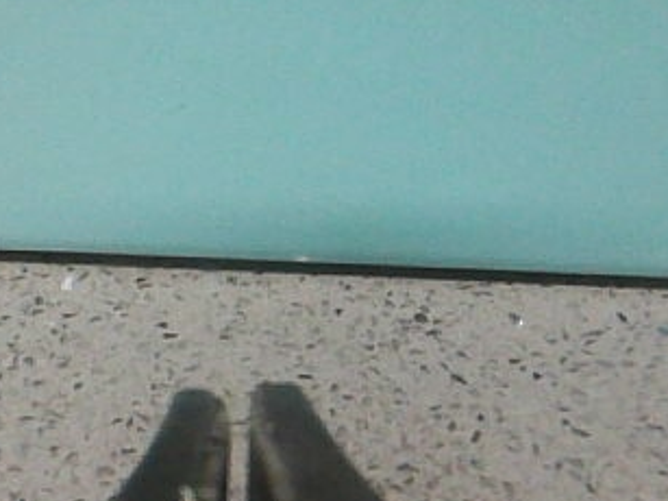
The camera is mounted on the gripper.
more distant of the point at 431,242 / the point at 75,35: The point at 431,242
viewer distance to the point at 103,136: 195 mm
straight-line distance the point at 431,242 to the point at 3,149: 85 mm
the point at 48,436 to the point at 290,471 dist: 104 mm
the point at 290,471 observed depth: 91 mm
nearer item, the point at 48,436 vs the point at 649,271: The point at 48,436
